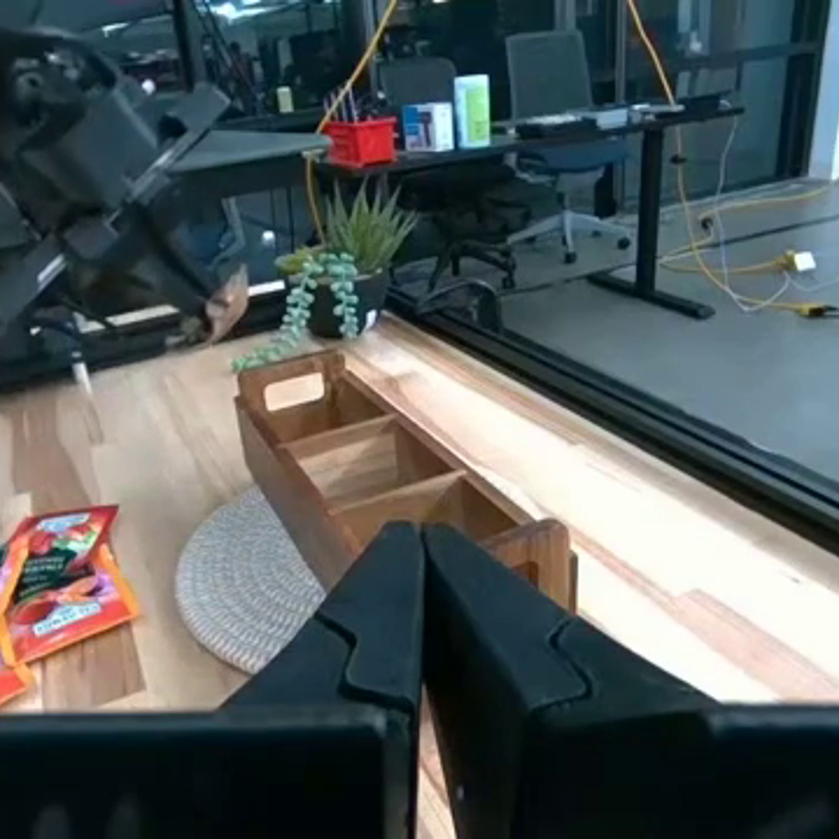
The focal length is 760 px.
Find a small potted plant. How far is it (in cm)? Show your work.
Pixel: (334, 271)
Endpoints: (278, 265), (381, 309)
Size in the image = √((381 − 278)² + (309 − 265)²) = 112 px
Actual size ≈ 10.7 cm
Depth = focal length × actual size ÷ size in the image = 760 × 10.7 ÷ 112 = 72.6 cm
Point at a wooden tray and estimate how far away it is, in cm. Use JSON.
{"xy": [355, 474], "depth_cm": 41.7}
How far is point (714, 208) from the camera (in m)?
4.59
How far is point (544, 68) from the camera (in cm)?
347.7
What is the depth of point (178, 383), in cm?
66.9
